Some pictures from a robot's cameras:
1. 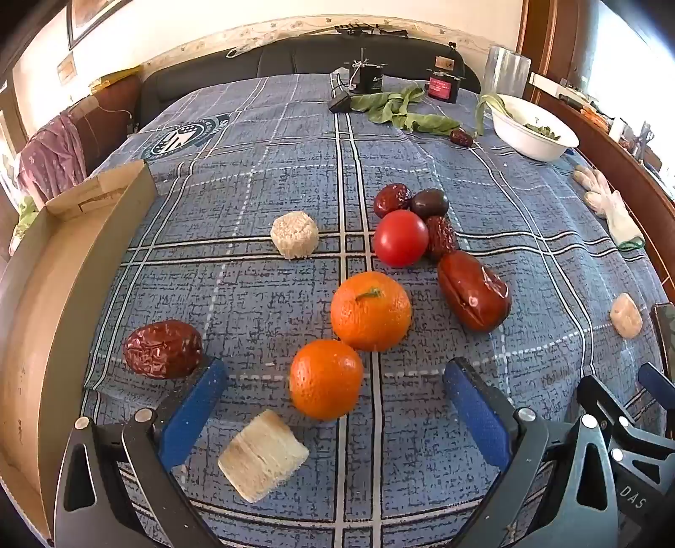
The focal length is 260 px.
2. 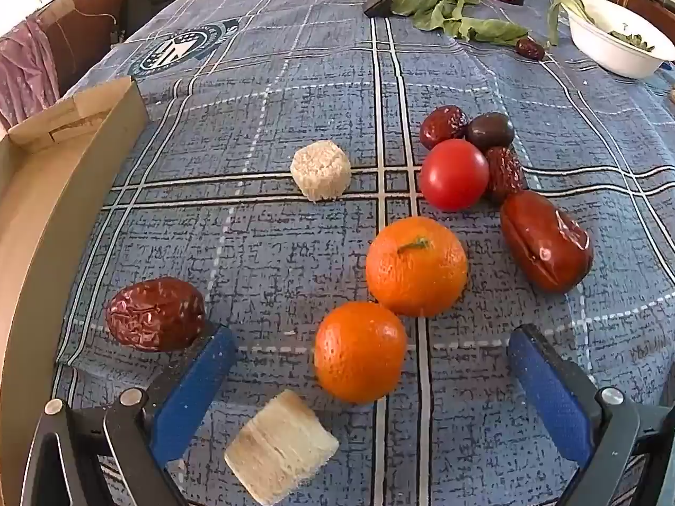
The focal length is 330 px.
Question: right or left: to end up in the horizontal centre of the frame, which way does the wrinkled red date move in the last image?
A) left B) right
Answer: B

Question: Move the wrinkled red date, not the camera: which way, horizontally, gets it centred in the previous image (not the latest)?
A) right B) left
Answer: A

